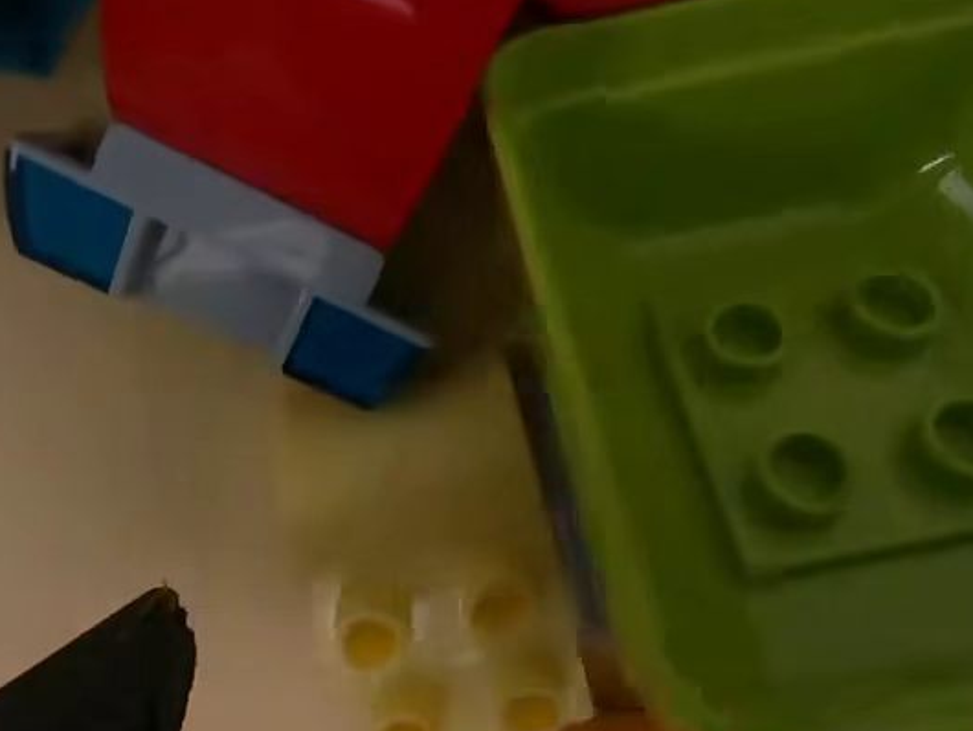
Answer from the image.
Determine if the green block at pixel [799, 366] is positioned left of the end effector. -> no
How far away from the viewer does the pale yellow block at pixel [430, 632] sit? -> 0.092 metres
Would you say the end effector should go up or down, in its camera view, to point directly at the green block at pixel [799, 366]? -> up
